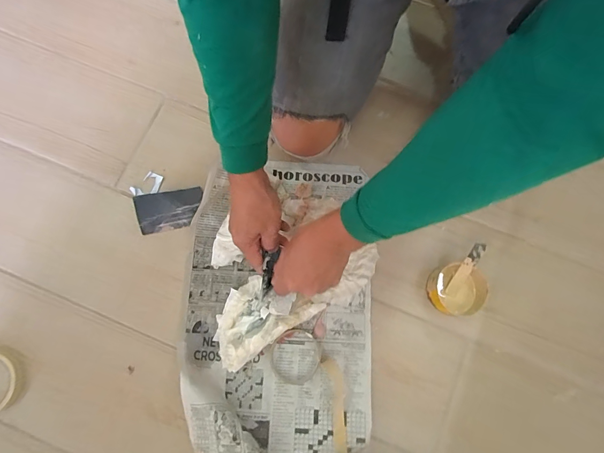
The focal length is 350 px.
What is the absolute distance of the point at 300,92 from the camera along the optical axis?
1.633ft

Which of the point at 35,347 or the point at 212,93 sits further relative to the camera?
the point at 35,347

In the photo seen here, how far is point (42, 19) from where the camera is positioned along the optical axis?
657 millimetres

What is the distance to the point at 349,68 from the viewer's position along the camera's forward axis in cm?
48.2

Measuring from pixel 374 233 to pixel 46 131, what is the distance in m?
0.62

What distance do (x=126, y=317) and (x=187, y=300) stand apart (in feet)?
0.34

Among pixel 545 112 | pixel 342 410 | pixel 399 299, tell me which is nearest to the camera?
pixel 545 112

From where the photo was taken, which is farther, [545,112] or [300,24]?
[300,24]

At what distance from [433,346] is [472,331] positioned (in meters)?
0.07

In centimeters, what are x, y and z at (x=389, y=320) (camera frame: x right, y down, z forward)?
(14.7, 15.8, 59.4)

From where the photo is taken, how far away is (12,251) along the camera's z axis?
57.1cm

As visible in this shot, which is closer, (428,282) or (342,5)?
(342,5)

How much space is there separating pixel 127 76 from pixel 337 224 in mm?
531

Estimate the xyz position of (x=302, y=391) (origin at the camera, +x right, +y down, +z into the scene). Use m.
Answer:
(0.001, 0.265, 0.561)

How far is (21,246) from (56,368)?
0.695 ft

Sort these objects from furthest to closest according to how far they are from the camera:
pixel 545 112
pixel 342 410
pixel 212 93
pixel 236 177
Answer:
pixel 342 410, pixel 236 177, pixel 212 93, pixel 545 112

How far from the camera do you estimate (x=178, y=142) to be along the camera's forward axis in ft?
2.07

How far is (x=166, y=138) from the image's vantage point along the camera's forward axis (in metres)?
0.63

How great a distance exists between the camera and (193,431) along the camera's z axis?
20.09 inches

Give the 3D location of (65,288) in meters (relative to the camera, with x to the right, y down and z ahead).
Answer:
(-0.396, 0.105, 0.572)

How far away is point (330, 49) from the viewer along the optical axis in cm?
46.0

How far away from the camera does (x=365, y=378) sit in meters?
0.56

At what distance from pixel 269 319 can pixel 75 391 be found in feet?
1.09
